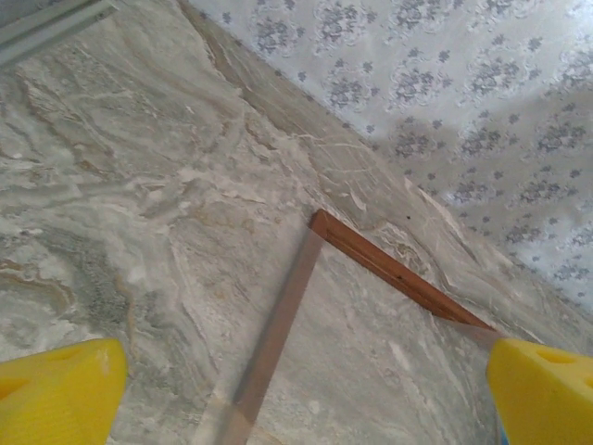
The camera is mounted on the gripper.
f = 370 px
Q: How distant is the thin brown backing board @ 326,227 from the gripper fingertips (inches)?
A: 11.8 inches
